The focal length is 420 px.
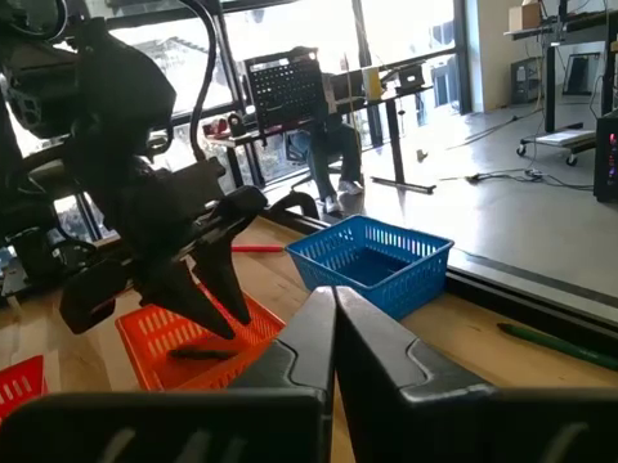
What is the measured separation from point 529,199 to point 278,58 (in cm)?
179.2

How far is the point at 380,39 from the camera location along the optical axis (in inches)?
173.85

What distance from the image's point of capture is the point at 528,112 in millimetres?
4791

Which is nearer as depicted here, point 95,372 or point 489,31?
point 95,372

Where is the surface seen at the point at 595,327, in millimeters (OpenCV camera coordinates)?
(218, 73, 320)

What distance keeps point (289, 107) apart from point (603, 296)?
5.967 feet

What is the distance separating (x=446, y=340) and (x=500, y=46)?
571.7cm

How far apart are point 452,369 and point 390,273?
0.42 meters

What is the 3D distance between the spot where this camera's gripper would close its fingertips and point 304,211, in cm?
63.1

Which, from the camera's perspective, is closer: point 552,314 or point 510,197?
point 552,314

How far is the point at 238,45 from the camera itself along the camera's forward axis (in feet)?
11.83

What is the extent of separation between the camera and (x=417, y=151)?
13.535 feet

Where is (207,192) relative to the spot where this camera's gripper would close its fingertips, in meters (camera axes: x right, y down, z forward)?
(-0.093, -0.052, 0.238)

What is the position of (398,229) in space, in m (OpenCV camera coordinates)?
(0.101, -0.002, 0.473)

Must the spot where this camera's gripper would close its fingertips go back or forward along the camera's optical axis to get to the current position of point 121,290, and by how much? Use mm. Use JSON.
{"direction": "forward", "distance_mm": 203}

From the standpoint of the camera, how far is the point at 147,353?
15.94 inches

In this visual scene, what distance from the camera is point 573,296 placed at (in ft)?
5.59

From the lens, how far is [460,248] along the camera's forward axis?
2.28 meters

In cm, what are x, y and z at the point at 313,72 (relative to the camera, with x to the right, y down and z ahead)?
(2.6, -95.2, 249.2)

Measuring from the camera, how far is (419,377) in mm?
61

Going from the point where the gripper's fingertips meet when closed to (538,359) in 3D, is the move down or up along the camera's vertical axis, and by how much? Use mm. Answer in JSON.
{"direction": "down", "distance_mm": 79}

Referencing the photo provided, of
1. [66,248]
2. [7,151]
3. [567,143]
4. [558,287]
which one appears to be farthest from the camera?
[567,143]

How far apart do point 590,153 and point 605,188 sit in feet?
3.09

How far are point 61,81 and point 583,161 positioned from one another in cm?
356.8

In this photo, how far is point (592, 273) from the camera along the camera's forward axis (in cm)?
182.6

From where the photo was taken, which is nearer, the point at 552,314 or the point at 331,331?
the point at 331,331

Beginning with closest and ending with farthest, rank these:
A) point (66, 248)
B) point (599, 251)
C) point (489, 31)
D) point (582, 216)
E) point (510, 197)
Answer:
point (66, 248), point (599, 251), point (582, 216), point (510, 197), point (489, 31)
